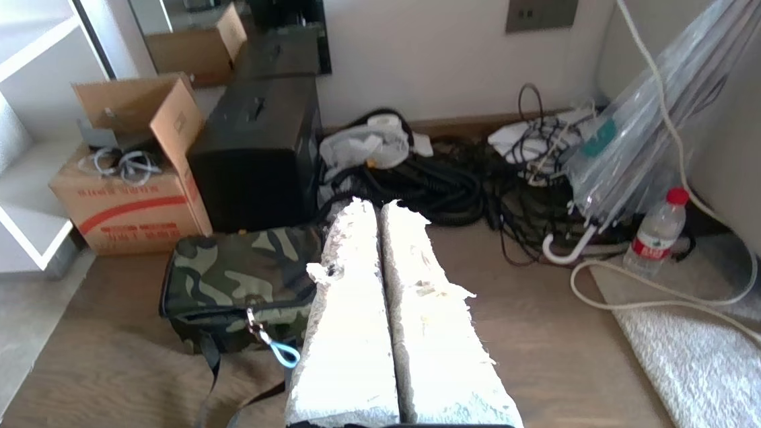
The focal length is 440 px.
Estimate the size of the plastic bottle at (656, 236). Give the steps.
Actual size: about 20.2 cm
Edge pixels: (636, 275), (682, 188)
Size in the image = sqrt((682 - 636)^2 + (275 - 188)^2) = 98 px
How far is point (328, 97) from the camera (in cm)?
130.3
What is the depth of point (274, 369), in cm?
84.6
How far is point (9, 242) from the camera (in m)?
0.906
